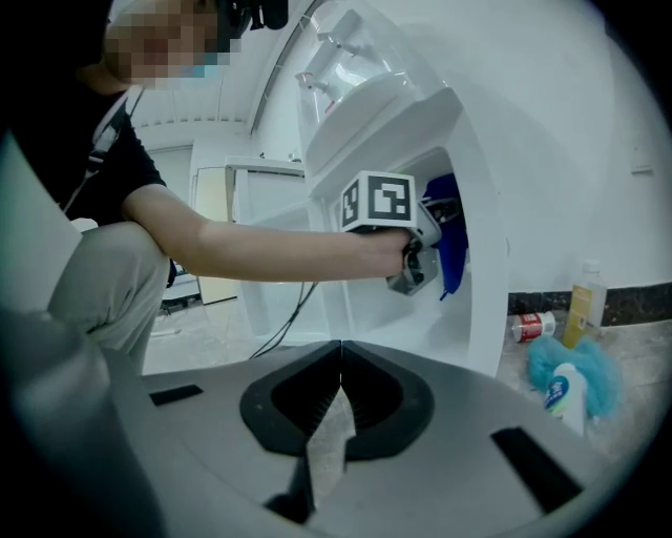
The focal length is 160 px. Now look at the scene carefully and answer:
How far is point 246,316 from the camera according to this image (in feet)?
1.401

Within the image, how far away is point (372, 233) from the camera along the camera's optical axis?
18.5 centimetres

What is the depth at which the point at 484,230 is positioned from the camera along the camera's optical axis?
0.392 feet

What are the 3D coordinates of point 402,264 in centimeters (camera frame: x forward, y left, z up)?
(19.9, -8.4, 0.3)

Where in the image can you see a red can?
(532,326)

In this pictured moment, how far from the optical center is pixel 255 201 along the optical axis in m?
0.668

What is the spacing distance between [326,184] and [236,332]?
0.717 metres

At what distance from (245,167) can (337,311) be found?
2.541 ft

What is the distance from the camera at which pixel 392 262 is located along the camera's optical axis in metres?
0.189

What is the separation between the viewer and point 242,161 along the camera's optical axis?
0.593 metres

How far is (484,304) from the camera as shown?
12.9 centimetres

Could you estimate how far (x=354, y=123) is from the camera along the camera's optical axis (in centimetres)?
16.0

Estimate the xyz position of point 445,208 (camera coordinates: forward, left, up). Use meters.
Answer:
(0.187, -0.148, 0.079)

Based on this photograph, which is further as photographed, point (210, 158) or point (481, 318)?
point (210, 158)

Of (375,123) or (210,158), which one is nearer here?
(375,123)

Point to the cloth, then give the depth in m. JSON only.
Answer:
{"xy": [449, 246], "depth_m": 0.202}

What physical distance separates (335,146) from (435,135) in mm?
136

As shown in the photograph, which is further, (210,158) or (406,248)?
(210,158)

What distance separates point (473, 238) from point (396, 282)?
0.120m
